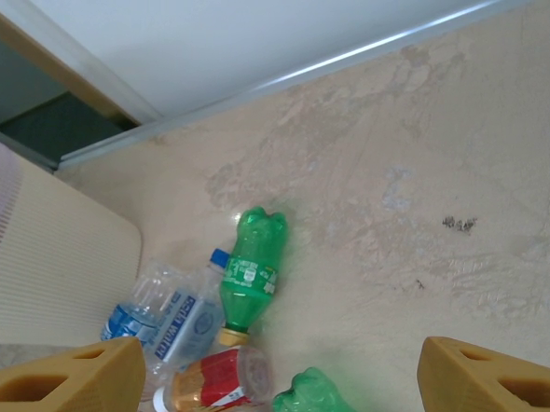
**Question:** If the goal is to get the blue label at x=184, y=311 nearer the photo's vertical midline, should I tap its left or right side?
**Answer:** Left

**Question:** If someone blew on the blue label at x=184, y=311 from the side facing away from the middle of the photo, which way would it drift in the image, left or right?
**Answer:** Right

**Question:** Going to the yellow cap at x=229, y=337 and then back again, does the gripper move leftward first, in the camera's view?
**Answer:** Yes

